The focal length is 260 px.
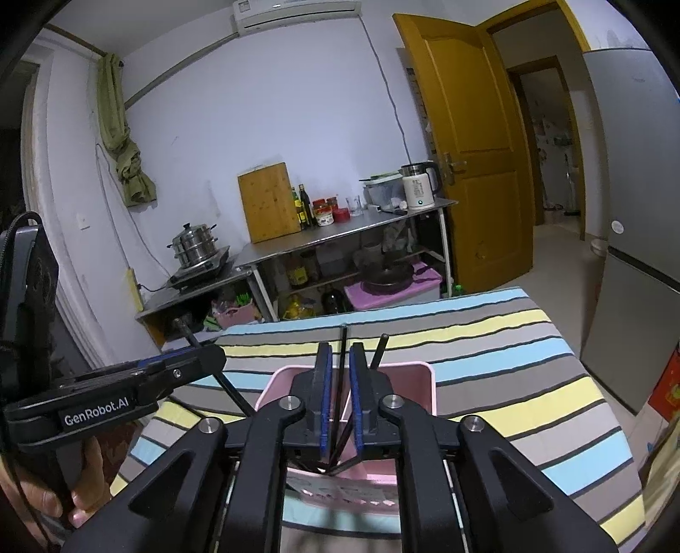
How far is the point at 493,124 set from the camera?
122.0 cm

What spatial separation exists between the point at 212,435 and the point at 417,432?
0.196 ft

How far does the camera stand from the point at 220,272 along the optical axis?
1.251 m

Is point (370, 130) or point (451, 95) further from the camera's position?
point (370, 130)

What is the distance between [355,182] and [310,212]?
35.3 centimetres

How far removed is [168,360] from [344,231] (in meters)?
1.161

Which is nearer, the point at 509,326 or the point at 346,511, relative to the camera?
the point at 346,511

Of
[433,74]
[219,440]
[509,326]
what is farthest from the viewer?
[433,74]

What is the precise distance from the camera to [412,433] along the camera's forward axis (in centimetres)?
6.4

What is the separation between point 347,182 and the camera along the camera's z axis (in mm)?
1553

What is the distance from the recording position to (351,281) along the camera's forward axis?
1.631m

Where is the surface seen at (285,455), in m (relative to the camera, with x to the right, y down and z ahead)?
(-0.015, 0.049, 0.064)

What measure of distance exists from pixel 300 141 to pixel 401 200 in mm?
712

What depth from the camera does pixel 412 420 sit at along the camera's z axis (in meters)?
0.070

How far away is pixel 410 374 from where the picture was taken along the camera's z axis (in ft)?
0.679

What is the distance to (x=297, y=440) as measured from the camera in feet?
0.213

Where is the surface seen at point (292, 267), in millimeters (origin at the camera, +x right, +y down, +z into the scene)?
(-272, -109, 1539)
